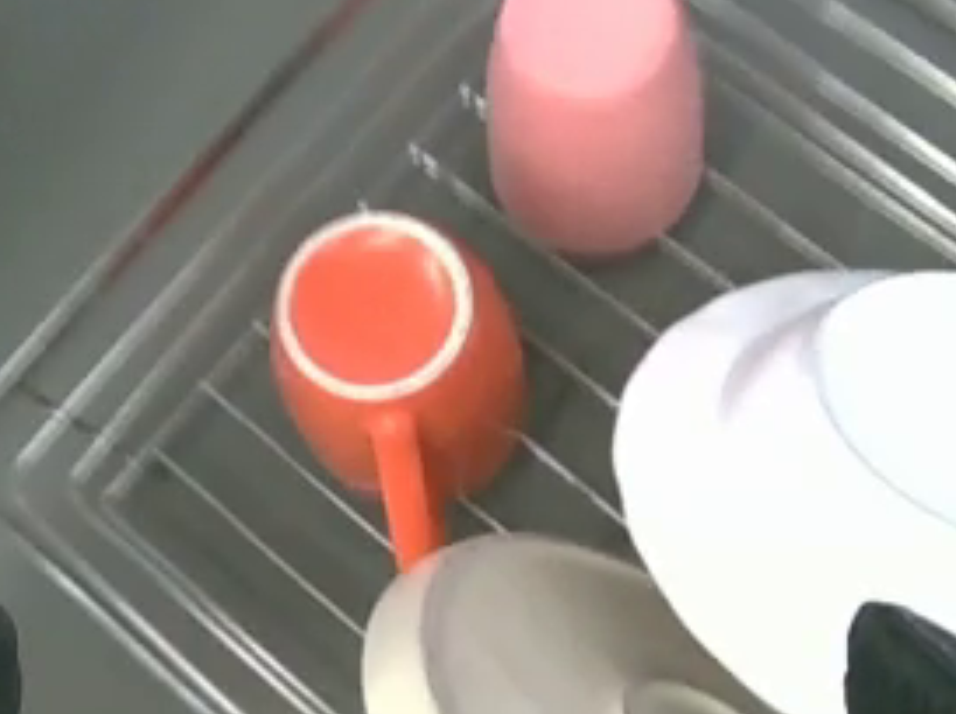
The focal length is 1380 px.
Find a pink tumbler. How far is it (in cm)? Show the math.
Position in the image: (593, 64)
Endpoints: (488, 96), (702, 96)
Apparent span = 702 − 488 = 214 px
Physical span ≈ 6.9 cm
Distance = focal length × physical span / apparent span = 1380 × 6.9 / 214 = 44.5 cm
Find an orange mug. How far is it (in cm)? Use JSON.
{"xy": [400, 365], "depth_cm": 39.6}
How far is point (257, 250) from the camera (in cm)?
54.6
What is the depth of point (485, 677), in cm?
34.0
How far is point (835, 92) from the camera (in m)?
0.535
